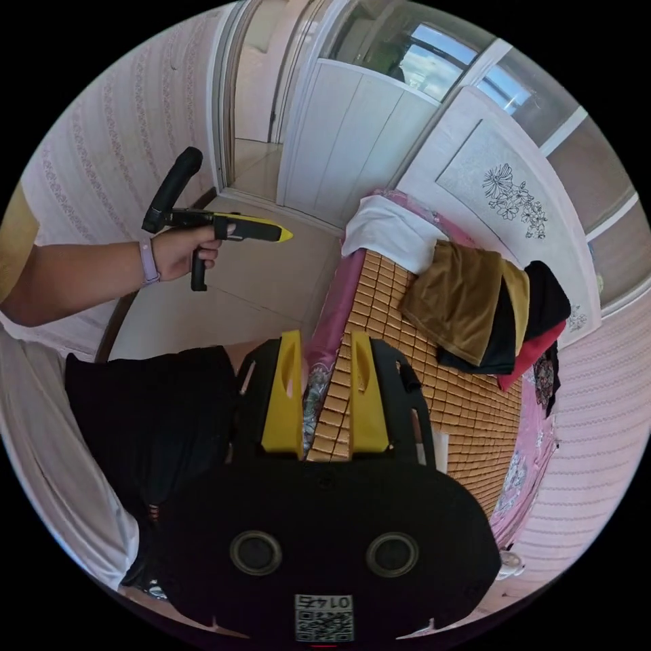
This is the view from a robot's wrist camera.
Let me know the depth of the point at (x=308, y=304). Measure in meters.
Close to 0.89m.
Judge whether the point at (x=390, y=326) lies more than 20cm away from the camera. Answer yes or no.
yes
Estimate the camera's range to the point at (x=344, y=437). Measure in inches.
That's 11in.
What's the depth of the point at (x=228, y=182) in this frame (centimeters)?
I'd say 86cm.
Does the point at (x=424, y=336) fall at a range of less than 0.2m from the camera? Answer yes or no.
no
